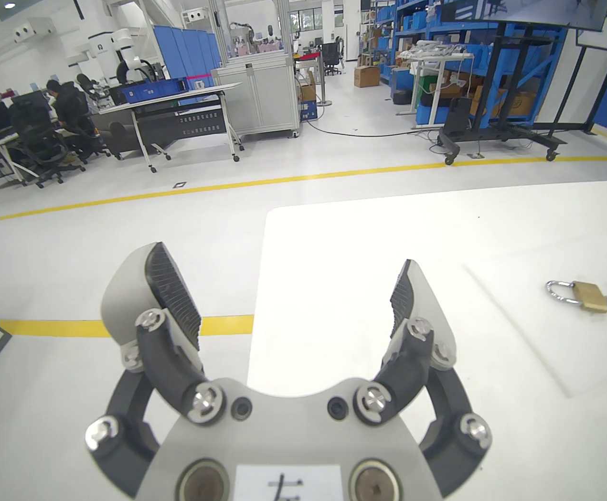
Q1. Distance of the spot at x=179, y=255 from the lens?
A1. 156.5 centimeters

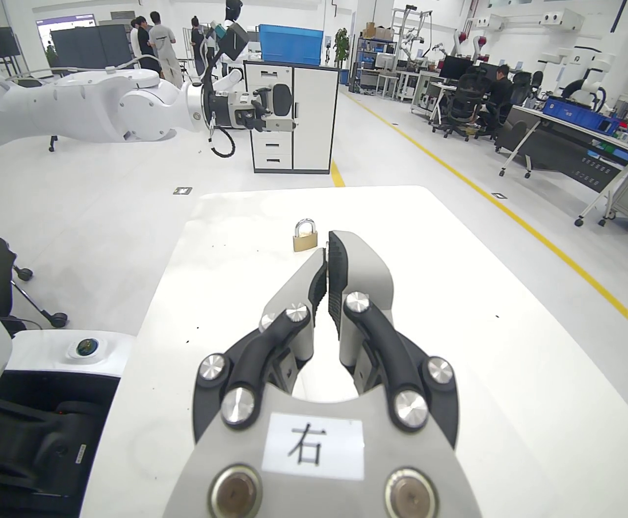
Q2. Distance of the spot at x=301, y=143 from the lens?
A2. 223.7 centimeters

